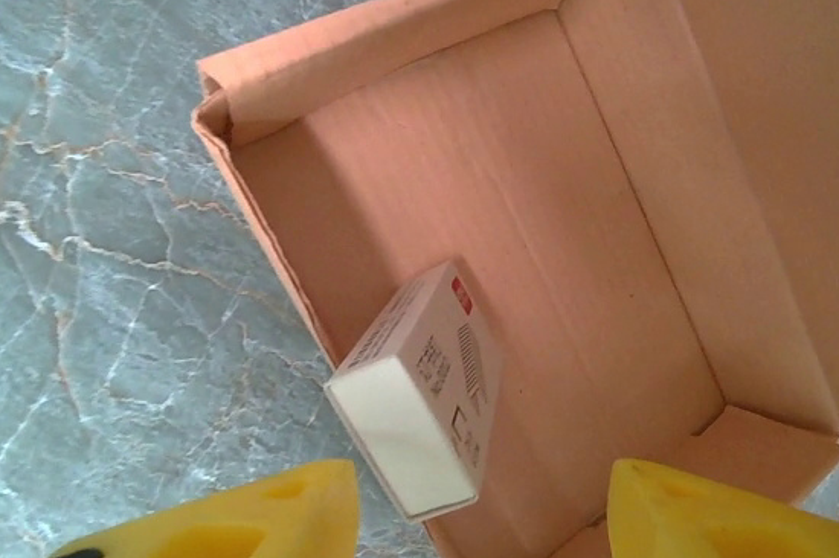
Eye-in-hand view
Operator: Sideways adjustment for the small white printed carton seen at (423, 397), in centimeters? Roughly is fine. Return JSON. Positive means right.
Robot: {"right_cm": -1}
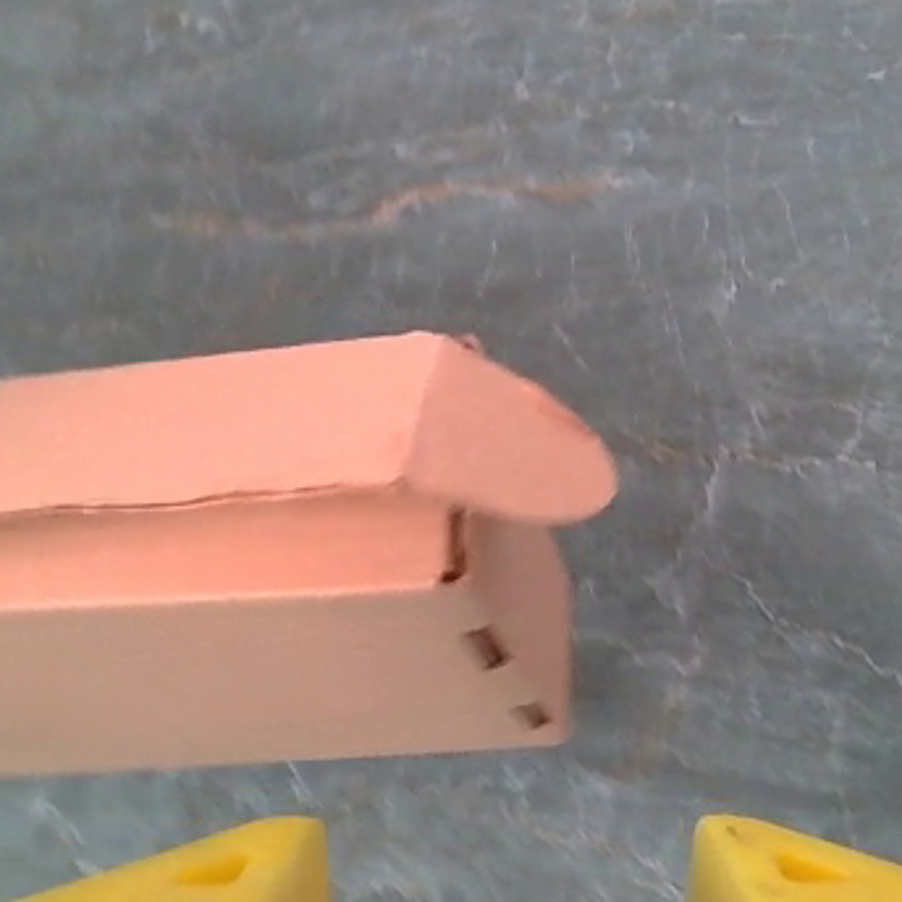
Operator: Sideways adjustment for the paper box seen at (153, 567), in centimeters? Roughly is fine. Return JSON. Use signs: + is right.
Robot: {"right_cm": -5}
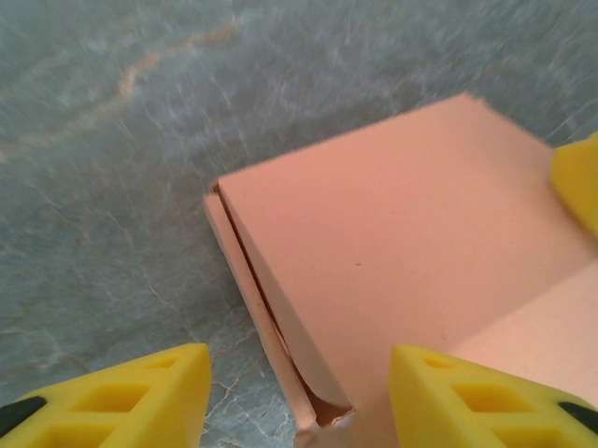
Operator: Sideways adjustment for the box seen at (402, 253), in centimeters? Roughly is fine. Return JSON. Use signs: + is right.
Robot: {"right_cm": 4}
